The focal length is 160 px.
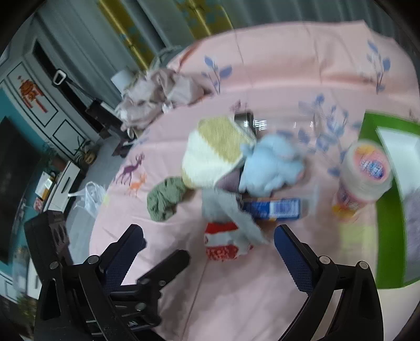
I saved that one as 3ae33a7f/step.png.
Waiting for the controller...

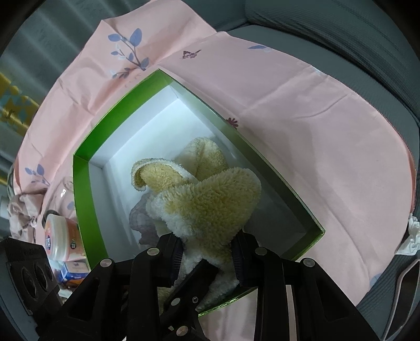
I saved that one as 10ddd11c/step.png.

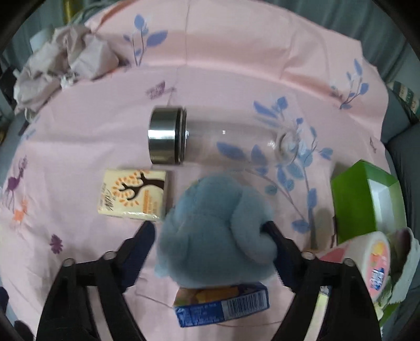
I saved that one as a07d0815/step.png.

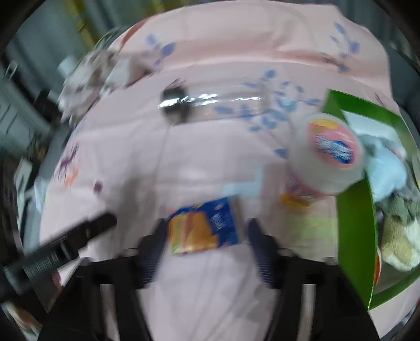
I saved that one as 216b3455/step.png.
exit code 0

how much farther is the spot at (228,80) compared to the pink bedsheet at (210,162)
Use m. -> 0.085
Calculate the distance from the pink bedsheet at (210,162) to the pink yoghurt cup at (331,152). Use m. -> 0.162
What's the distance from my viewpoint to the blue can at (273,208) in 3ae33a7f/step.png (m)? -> 0.179
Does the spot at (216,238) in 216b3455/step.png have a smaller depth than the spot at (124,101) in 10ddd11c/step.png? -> Yes
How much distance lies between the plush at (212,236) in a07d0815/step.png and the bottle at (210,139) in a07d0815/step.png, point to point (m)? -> 0.152
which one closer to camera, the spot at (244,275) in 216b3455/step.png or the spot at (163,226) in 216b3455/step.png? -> spot at (163,226) in 216b3455/step.png
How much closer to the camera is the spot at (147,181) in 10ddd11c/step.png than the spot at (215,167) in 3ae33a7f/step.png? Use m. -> 0.135
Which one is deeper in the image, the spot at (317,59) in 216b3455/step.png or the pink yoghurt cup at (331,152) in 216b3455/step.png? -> spot at (317,59) in 216b3455/step.png
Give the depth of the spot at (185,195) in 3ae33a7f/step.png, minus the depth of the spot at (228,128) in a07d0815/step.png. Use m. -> 0.086
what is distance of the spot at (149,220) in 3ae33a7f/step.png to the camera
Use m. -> 0.312
